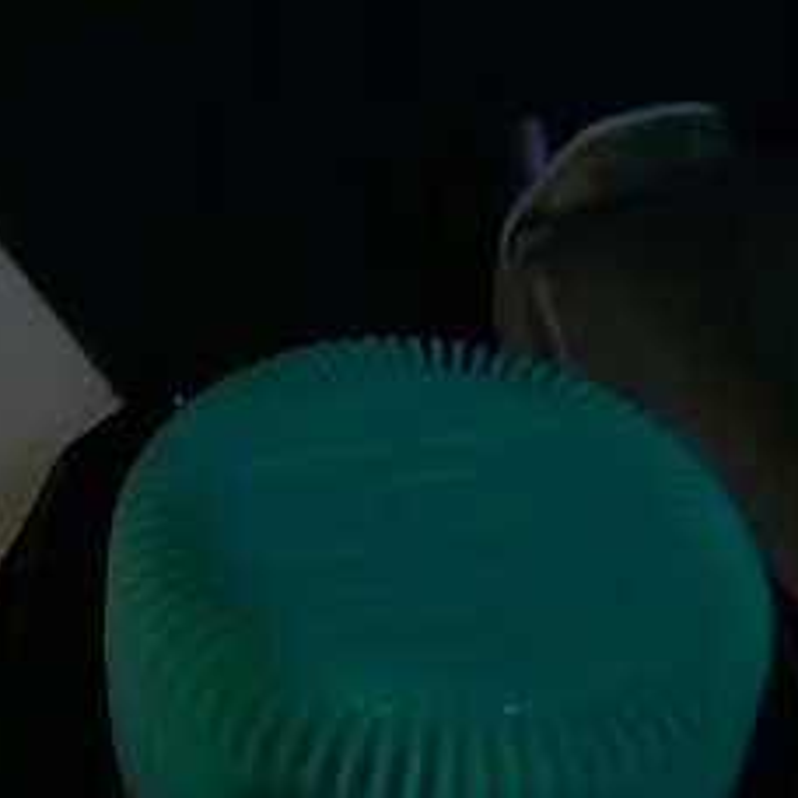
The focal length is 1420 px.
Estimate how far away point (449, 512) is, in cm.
6.9
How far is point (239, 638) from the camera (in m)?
0.064
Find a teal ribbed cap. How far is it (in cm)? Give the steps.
Location: (442, 610)
Edge pixels: (111, 657), (757, 699)
Size in the image = sqrt((757 - 111)^2 + (699 - 657)^2) = 647 px
Physical size ≈ 3.1 cm
Depth = focal length * physical size / size in the image = 1420 * 3.1 / 647 = 6.8 cm
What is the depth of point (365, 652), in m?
0.063
